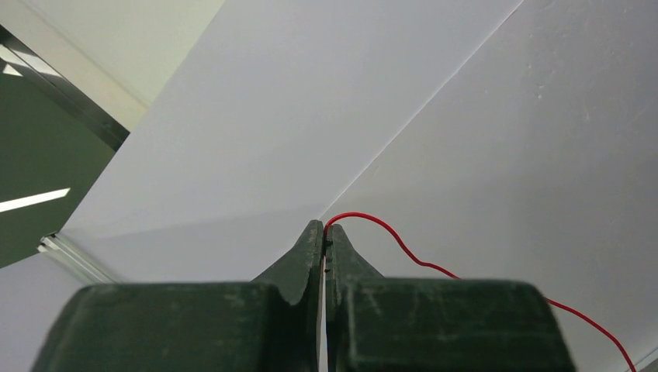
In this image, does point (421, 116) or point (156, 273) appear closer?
point (421, 116)

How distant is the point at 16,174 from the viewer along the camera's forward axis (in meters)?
0.709

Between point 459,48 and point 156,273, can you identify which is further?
point 156,273

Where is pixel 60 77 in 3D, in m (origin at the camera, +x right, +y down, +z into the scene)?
(-0.535, -0.221, 0.660)

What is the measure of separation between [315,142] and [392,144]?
129 millimetres

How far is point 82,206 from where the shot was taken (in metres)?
0.613

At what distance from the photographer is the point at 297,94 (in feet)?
1.827

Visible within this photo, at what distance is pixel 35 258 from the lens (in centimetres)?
57.7

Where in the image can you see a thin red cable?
(358, 215)

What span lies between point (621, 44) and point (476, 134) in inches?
9.53

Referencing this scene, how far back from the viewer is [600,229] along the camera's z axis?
0.555 metres

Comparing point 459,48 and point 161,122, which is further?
point 161,122

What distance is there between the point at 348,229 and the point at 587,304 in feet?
1.435

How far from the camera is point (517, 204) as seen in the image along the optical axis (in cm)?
56.1

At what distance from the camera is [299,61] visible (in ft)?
1.792

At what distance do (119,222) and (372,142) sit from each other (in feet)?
1.586

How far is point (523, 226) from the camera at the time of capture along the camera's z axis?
567mm

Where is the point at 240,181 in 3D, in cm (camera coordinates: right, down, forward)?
(-15.6, -1.1, 59.1)
